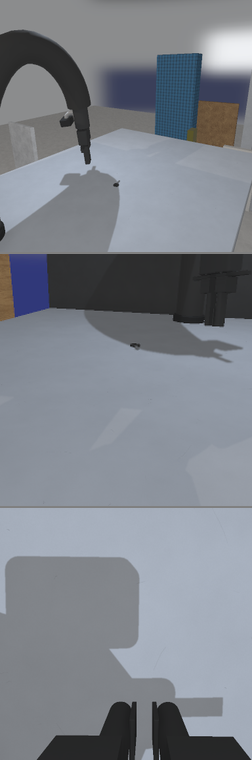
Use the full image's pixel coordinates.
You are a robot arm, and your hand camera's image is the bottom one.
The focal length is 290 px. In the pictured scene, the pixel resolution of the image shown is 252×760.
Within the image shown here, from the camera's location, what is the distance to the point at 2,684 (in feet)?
0.63

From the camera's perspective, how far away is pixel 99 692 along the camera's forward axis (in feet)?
0.64

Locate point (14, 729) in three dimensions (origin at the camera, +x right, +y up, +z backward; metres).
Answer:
(-0.073, -0.063, -0.195)

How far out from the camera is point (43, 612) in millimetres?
189

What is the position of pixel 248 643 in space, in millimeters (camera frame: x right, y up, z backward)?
(84, -7, -197)

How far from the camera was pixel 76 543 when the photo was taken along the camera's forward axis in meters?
0.18

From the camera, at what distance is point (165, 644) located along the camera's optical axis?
194mm

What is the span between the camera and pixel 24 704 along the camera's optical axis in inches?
7.62

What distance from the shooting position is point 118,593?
7.47 inches

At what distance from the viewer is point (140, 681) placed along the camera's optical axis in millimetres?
196

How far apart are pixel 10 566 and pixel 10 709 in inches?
3.56

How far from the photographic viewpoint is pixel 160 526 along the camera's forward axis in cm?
18.7

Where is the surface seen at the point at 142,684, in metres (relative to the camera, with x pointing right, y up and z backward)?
(0.011, -0.034, -0.196)
